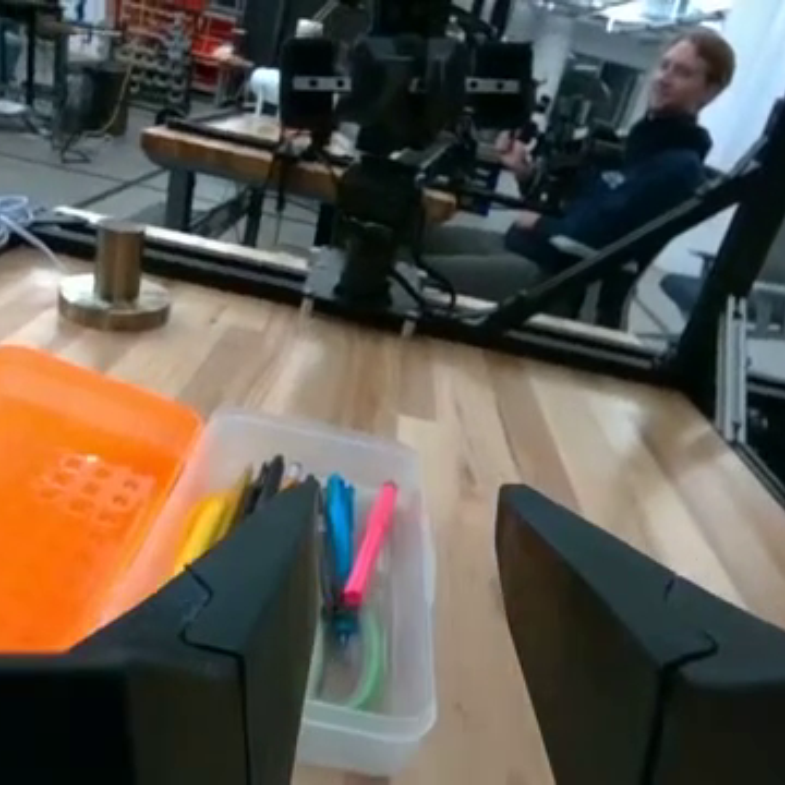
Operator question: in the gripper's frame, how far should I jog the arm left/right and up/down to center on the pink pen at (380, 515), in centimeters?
right by 0.4 / down by 14.4
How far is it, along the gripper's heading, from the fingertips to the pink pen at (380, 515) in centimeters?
25.8
